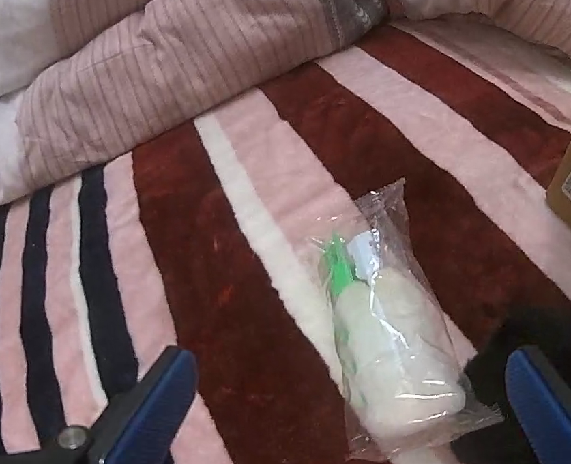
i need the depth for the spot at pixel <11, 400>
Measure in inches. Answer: Approx. 10.2 inches.
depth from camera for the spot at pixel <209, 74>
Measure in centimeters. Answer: Approx. 41.0 centimeters.
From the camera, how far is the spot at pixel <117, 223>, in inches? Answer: Approx. 13.8 inches.
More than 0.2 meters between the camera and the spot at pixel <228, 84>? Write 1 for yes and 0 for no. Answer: 1
